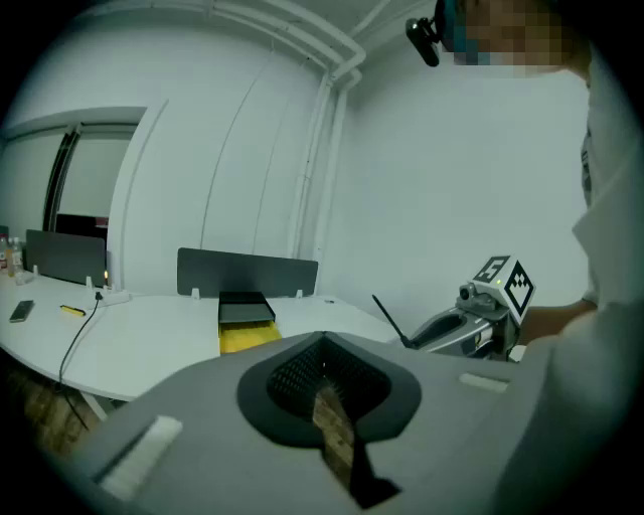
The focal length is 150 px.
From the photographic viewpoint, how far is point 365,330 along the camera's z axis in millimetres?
671

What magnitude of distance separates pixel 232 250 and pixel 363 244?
818 millimetres

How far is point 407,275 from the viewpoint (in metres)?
0.759

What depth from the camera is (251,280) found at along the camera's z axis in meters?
0.776

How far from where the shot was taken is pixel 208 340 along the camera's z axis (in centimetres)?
38.3

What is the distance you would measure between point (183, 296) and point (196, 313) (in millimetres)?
194

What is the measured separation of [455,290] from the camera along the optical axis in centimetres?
56.4

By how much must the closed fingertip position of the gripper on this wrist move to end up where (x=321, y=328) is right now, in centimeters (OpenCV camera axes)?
(-1.3, 26.6, 52.6)

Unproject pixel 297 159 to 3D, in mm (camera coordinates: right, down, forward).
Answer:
(-179, -688, 959)

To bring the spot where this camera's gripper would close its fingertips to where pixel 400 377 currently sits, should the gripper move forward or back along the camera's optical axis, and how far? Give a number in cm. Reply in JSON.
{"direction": "back", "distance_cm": 6.6}

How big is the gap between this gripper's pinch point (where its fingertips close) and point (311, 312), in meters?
0.724

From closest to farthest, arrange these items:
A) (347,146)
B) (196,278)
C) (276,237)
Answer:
(196,278), (276,237), (347,146)

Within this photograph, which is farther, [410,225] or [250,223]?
[250,223]

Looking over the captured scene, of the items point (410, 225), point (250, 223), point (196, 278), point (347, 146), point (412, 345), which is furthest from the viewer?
point (347, 146)

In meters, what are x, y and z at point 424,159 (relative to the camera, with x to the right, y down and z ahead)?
(0.603, -0.579, 0.712)

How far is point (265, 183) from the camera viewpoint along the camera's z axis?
86.7 cm

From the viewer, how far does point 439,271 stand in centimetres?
63.4

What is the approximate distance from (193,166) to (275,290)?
0.860 m

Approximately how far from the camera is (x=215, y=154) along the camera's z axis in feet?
2.205

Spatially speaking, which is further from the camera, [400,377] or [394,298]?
[394,298]

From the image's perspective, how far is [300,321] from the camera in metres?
0.665

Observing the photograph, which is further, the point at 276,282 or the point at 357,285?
the point at 357,285

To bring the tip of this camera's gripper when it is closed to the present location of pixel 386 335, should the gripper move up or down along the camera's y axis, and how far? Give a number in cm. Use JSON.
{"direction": "down", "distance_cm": 32.1}

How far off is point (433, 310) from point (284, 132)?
1.416m

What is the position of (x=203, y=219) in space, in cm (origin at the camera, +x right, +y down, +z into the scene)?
(-65.2, -20.3, 69.8)

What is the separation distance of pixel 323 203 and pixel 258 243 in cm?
52.9

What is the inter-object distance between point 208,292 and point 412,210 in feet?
3.853
